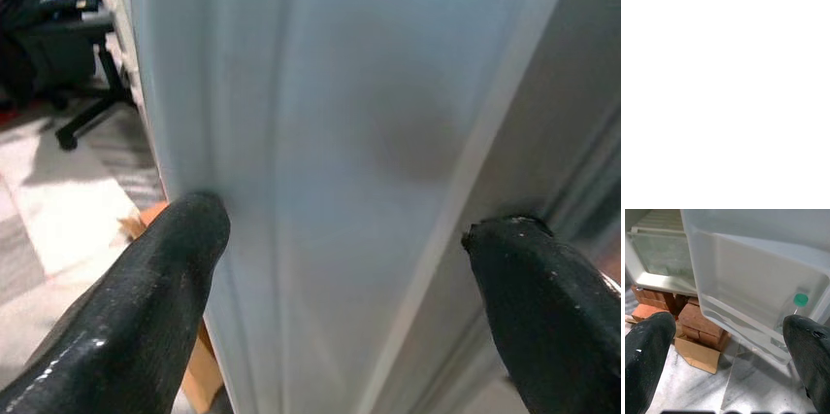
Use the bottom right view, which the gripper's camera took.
What's the distance from my viewpoint to the spot at pixel [760, 336]? Measure in metres.
0.531 metres

How far away from the viewer does the green-capped bottle near [795, 309] sit? Measure in metres.
0.441 metres

Distance between the spot at pixel [742, 324] and the spot at pixel [690, 295] please
Measure in metres.
0.386 metres

The spot at pixel [786, 239] from the green-capped bottle near [795, 309], distance? Measure in metres.
0.176 metres

Please give distance of the spot at pixel [791, 378] from the spot at pixel [760, 336]. Measure in metres.
0.407 metres

